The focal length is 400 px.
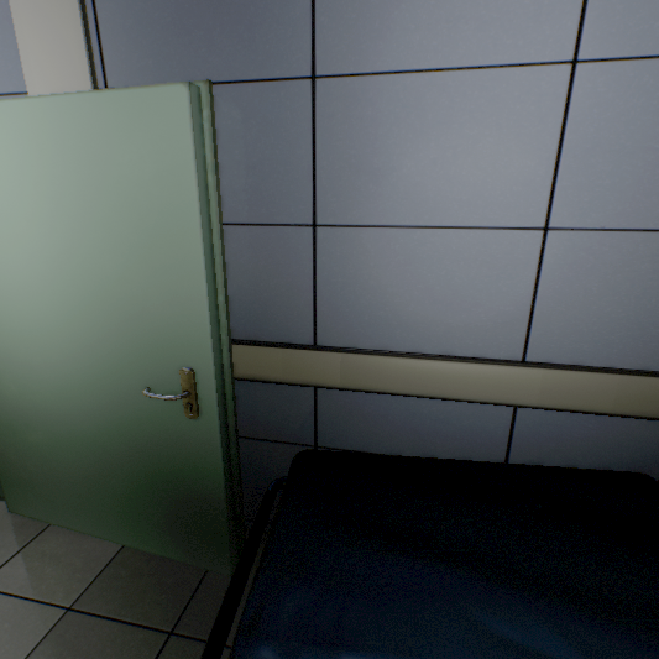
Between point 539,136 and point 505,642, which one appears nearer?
point 505,642

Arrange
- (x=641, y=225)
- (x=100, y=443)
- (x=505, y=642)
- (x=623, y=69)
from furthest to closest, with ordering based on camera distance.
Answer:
(x=100, y=443)
(x=641, y=225)
(x=623, y=69)
(x=505, y=642)

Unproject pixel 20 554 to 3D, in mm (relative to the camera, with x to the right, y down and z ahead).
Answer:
(-1578, 1149, 1975)

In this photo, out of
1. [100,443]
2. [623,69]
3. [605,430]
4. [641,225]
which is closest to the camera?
[623,69]

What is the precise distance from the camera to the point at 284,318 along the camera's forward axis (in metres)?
1.65

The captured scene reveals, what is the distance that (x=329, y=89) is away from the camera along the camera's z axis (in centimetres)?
138

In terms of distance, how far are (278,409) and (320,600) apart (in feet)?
3.13

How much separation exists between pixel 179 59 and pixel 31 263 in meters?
1.01

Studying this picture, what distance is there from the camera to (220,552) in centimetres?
180

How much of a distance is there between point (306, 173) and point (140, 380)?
3.52 ft

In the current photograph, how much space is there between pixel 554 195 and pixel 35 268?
6.58 feet

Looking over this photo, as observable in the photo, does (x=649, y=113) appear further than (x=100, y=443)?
No

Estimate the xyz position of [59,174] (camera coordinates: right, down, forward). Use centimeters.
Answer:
(-100, -57, 148)

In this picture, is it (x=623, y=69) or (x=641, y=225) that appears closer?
(x=623, y=69)

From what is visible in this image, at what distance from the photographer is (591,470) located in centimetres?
136

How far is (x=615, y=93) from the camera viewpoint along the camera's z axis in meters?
1.23

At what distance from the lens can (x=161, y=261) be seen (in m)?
1.46

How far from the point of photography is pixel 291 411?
5.82ft

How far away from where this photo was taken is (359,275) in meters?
1.54

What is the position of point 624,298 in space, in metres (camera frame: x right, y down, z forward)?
(1.02, -0.11, 1.38)

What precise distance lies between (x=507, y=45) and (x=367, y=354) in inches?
43.3

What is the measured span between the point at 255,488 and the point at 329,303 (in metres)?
1.03

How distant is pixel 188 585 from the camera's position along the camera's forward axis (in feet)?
5.97
